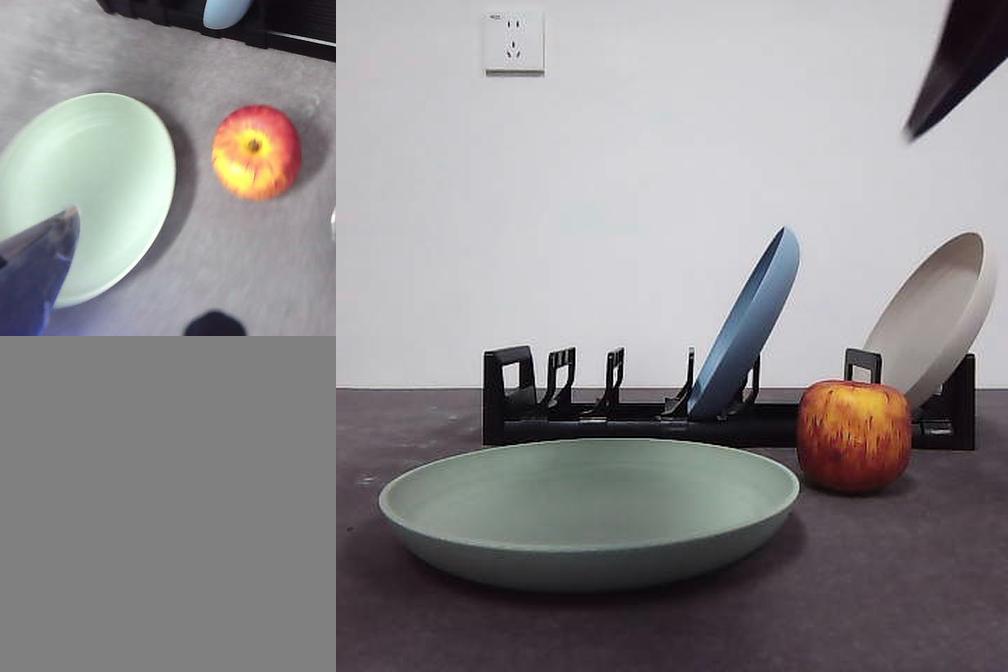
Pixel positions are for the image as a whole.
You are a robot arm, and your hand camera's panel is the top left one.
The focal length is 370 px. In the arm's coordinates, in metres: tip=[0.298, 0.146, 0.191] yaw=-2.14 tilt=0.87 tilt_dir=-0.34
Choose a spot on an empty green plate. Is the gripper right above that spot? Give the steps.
Empty green plate: pixel (81, 191)
Where the gripper would land: (264, 281)
Error right in the image ≈ -0.177 m
Error up in the image ≈ 0.087 m
Image right, in the arm's axes = (cos(yaw), sin(yaw)) = (cos(-2.14), sin(-2.14)) = (-0.539, -0.842)
Image up, in the arm's axes = (-sin(yaw), cos(yaw)) = (0.842, -0.539)
Move = error right · image right + error up · image up = -0.177 · (-0.539, -0.842) + 0.087 · (0.842, -0.539) = (0.169, 0.102) m
Target = tip + move = (0.298, 0.146) + (0.169, 0.102) = (0.467, 0.248) m
Length of the move = √(0.169² + 0.102²) = 0.197 m
Lined up (within 0.02 m)? 0.197 ≥ 0.02, so no
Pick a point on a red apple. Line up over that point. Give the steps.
Red apple: pixel (258, 153)
Where the gripper would land: (264, 281)
Error right in the image ≈ 0.007 m
Error up in the image ≈ 0.079 m
Image right, in the arm's axes = (cos(yaw), sin(yaw)) = (cos(-2.14), sin(-2.14)) = (-0.539, -0.842)
Image up, in the arm's axes = (-sin(yaw), cos(yaw)) = (0.842, -0.539)
Move = error right · image right + error up · image up = 0.007 · (-0.539, -0.842) + 0.079 · (0.842, -0.539) = (0.063, -0.048) m
Target = tip + move = (0.298, 0.146) + (0.063, -0.048) = (0.361, 0.098) m
Length of the move = √(0.063² + (-0.048)²) = 0.079 m
Lined up before moving (within 0.02 m)? 0.079 ≥ 0.02, so no
